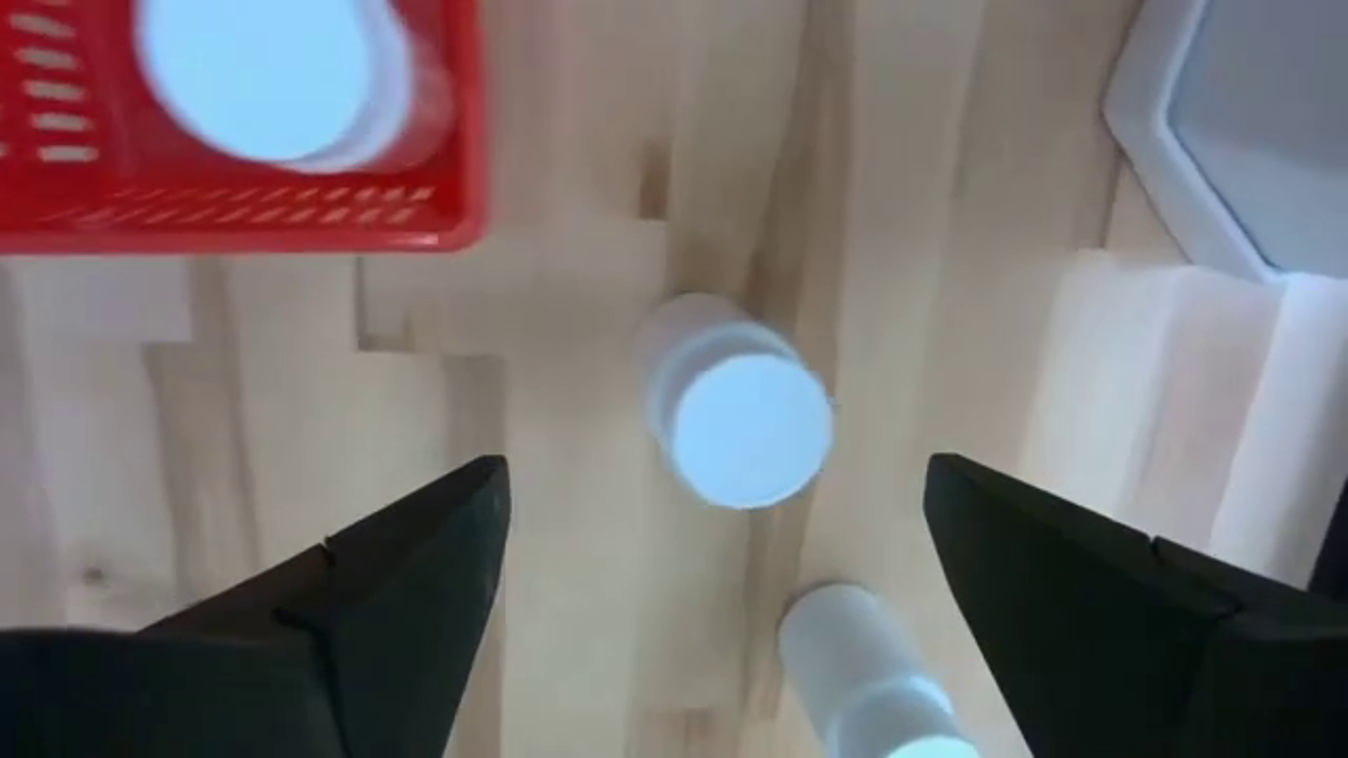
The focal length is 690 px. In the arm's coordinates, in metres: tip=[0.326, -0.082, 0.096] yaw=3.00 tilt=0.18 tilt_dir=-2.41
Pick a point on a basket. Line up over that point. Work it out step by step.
Basket: pixel (114, 186)
Going straight down, the gripper lands at: (697, 428)
Gap right in the picture ≈ -0.142 m
Gap up in the picture ≈ 0.052 m
Picture right, in the arm's axes = (cos(yaw), sin(yaw)) = (cos(3.00), sin(3.00)) = (-0.990, 0.141)
Picture up, in the arm's axes = (-sin(yaw), cos(yaw)) = (-0.141, -0.990)
Move = gap right × picture right + gap up × picture up = -0.142 × (-0.990, 0.141) + 0.052 × (-0.141, -0.990) = (0.133, -0.072) m
Target = tip + move = (0.326, -0.082) + (0.133, -0.072) = (0.459, -0.154) m
Distance to move = √(0.133² + (-0.072)²) = 0.151 m
Lined up already (within 0.02 m)? 0.151 ≥ 0.02, so no
